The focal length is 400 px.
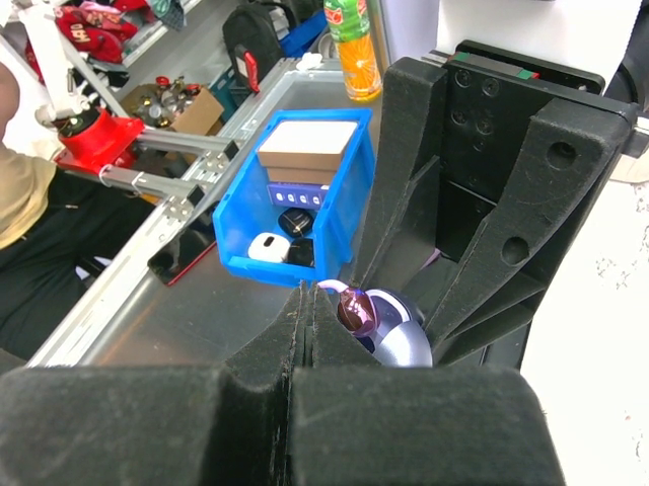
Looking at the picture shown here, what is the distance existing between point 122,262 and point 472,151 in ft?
2.128

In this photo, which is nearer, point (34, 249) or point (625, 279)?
point (625, 279)

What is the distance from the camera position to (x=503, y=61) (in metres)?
0.130

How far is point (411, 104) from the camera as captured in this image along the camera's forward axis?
137 millimetres

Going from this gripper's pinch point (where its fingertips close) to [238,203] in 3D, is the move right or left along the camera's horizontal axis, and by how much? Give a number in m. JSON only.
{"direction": "left", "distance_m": 0.110}

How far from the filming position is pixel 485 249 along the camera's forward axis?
0.436 feet

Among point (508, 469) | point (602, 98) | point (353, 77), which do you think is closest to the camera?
point (508, 469)

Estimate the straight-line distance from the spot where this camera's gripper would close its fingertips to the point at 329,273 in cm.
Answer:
32.1

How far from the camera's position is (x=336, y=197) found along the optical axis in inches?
18.00

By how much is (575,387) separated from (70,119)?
0.938 meters

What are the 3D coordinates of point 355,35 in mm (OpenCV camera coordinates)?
(45, -331, 625)

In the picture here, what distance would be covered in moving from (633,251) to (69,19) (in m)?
1.896

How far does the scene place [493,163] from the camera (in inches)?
5.66

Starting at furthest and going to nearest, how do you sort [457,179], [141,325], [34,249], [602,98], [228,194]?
[34,249], [141,325], [228,194], [457,179], [602,98]

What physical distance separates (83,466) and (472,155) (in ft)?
0.486

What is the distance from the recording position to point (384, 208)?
0.516 ft

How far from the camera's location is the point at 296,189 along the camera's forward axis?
1.809 feet

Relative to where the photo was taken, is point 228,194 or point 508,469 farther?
point 228,194

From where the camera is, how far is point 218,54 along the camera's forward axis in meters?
2.486

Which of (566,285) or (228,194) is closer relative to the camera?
(566,285)

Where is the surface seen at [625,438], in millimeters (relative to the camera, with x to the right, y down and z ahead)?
(259, 169, 342)

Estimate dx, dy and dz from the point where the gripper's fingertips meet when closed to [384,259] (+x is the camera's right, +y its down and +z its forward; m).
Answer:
(0.030, -0.014, 0.014)

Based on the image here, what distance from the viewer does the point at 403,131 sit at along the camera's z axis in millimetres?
144

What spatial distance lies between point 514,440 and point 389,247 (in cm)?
13.2

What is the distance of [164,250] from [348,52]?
0.438 m

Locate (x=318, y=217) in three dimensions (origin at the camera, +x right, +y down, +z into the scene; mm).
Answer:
(-9, -31, 441)

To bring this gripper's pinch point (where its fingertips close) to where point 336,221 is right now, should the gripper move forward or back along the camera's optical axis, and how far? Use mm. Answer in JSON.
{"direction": "forward", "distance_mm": 320}
